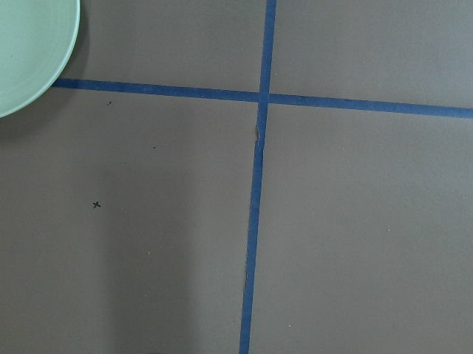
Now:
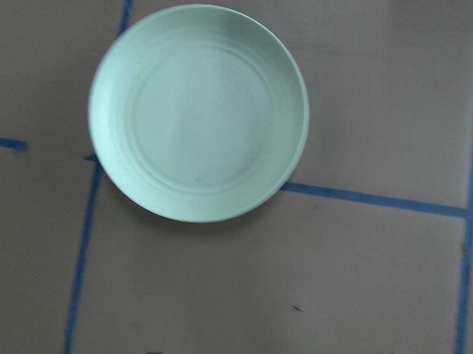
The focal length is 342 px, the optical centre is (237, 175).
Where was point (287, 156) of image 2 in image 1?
[64, 48]
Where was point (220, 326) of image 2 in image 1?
[26, 229]
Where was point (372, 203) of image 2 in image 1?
[165, 94]
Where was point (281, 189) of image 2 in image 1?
[73, 87]
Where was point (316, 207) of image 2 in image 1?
[110, 103]
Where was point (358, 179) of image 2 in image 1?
[150, 70]
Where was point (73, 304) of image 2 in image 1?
out of view
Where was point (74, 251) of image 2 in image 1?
out of view
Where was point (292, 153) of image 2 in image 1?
[68, 43]
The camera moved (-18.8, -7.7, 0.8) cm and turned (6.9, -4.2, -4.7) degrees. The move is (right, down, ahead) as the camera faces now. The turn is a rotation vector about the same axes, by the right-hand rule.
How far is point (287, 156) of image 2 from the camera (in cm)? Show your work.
In image 1: (64, 48)
Lens distortion: small
Without the rotation = (64, 48) rotated by (-6.9, 4.2, 4.7) degrees = (109, 85)
Shift in x = 109 - 287 = -178 px
Pixels from centre = 109 - 237 = -128 px
Depth = (focal length · move right - pixels from centre · move ahead) / shift = (342 · (-18.8) - (-128) · 0.8) / (-178) = (-6429.6 - (-102.4)) / (-178) = -6327.2 / (-178) = 35.5 cm
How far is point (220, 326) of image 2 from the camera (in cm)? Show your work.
In image 1: (26, 229)
Lens distortion: small
Without the rotation = (26, 229) rotated by (-6.9, 4.2, 4.7) degrees = (50, 253)
Shift in x = 50 - 220 = -170 px
Pixels from centre = 50 - 237 = -187 px
Depth = (focal length · move right - pixels from centre · move ahead) / shift = (342 · (-18.8) - (-187) · 0.8) / (-170) = (-6429.6 - (-149.6)) / (-170) = -6280 / (-170) = 36.9 cm
